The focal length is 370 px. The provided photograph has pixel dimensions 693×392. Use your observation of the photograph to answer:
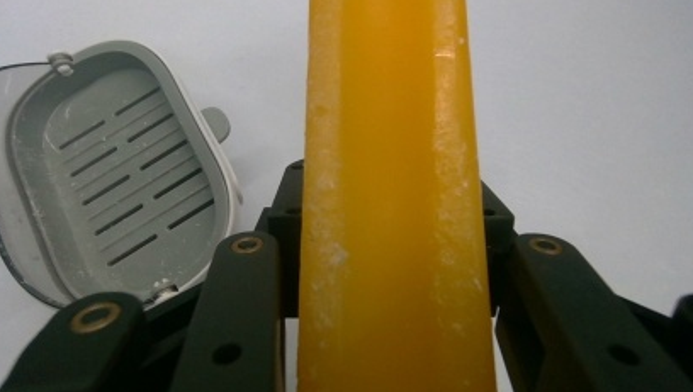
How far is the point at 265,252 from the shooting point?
0.249 feet

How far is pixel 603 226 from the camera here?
9.06 inches

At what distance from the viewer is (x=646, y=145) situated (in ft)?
0.824

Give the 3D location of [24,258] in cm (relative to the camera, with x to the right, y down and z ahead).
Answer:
(-13.1, 2.6, 15.0)

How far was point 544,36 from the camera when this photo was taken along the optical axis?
27.0 centimetres

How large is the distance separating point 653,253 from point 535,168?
89 mm

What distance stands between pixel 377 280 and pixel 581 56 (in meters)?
0.286

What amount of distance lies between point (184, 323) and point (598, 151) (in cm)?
27.3

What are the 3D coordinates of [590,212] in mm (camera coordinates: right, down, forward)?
(156, 11, 232)

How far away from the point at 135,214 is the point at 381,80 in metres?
0.144

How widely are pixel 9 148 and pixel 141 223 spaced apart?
0.069m

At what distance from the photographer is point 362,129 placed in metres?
0.075

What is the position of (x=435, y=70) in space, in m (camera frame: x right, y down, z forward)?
(0.019, -0.027, 0.078)

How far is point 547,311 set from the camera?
2.37 inches

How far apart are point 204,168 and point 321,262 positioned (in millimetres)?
109

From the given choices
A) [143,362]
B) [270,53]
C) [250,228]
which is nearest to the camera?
[143,362]

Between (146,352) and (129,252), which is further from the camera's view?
(129,252)

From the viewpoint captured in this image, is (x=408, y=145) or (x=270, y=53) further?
(x=270, y=53)

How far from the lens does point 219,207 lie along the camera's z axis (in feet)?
0.512

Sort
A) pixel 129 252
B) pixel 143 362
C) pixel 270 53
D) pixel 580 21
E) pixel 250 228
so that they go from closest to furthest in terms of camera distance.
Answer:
pixel 143 362 → pixel 129 252 → pixel 250 228 → pixel 270 53 → pixel 580 21

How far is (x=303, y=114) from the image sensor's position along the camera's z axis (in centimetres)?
23.2

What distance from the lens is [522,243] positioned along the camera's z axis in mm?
76
